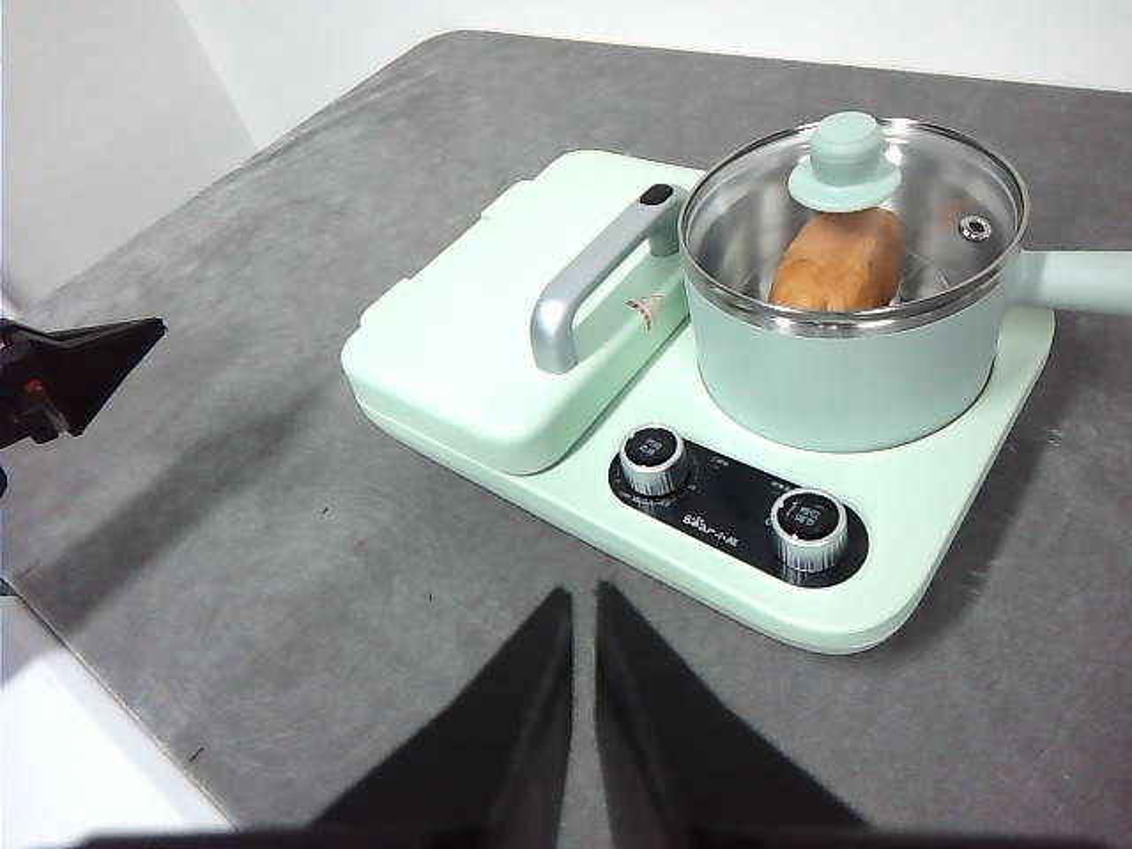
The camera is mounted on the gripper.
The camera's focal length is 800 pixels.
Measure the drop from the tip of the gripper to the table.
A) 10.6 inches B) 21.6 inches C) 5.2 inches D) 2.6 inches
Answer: A
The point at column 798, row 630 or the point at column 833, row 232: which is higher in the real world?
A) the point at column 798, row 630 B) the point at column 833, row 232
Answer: B
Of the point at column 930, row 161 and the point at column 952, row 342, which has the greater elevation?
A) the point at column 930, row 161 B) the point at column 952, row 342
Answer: A
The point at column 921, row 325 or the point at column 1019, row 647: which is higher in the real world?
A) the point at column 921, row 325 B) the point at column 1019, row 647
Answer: A
